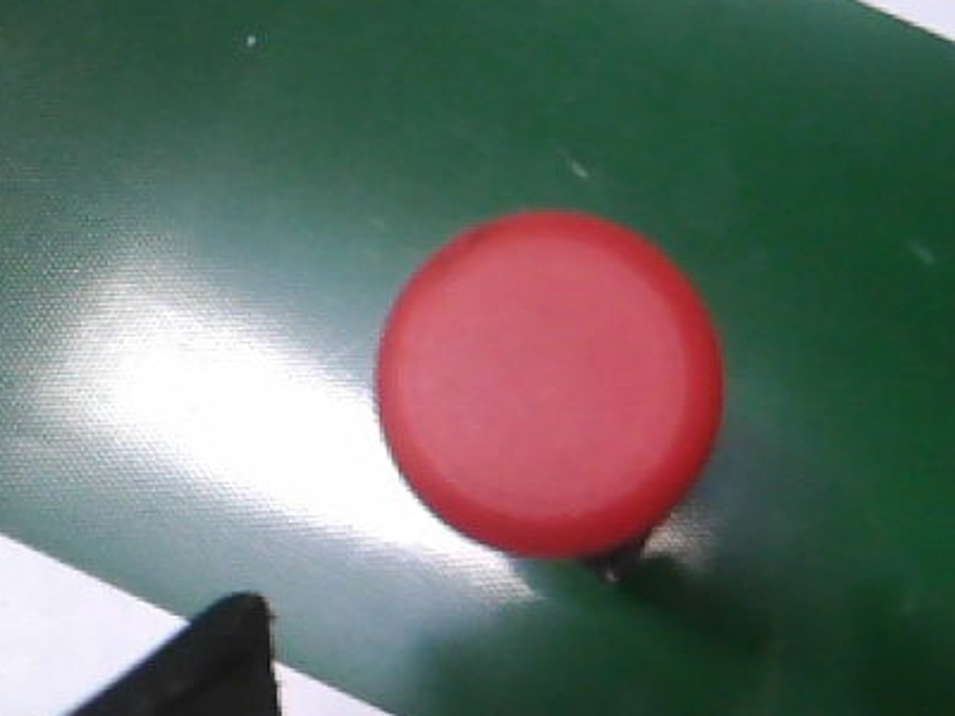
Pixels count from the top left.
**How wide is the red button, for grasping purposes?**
Approx. 3.0 cm

